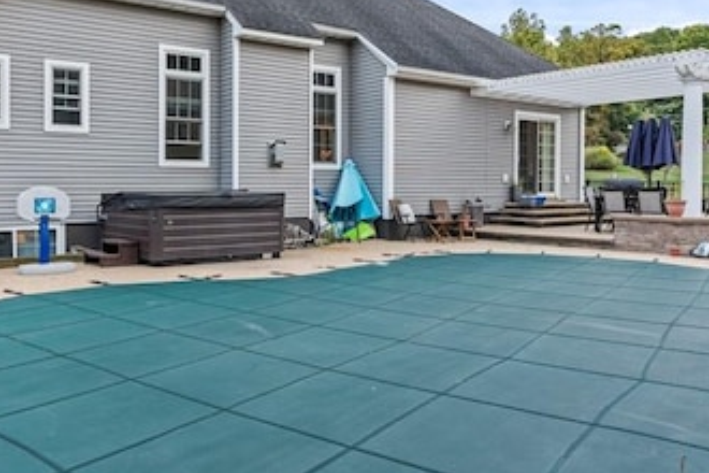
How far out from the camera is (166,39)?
34.0 ft

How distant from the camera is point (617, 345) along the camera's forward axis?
5498 millimetres

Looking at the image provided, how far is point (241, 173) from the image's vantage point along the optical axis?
11.2 metres

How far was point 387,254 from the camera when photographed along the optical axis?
1108 cm

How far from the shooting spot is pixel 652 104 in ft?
120

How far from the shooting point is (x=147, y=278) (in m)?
8.00

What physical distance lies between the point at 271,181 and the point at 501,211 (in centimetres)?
618

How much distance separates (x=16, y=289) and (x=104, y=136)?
11.7 feet

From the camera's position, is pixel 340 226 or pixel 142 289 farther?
pixel 340 226

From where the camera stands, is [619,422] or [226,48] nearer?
[619,422]

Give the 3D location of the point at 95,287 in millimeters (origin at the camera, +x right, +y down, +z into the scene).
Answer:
(-3109, 608, 7220)

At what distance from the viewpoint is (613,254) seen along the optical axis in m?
11.9

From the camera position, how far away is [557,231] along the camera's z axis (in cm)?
1414

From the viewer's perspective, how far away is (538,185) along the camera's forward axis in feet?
55.3

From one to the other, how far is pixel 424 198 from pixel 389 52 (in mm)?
3190

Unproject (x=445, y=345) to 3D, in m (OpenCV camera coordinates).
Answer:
(0.68, 0.84, 5.26)

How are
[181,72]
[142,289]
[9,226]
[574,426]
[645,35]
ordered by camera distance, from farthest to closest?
1. [645,35]
2. [181,72]
3. [9,226]
4. [142,289]
5. [574,426]

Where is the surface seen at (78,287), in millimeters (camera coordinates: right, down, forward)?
(-3314, 610, 7189)

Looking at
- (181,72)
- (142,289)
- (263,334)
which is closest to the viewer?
(263,334)

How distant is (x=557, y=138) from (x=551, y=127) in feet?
1.11

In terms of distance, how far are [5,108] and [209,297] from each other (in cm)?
473

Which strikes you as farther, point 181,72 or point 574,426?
point 181,72

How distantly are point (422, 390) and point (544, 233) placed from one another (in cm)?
1010
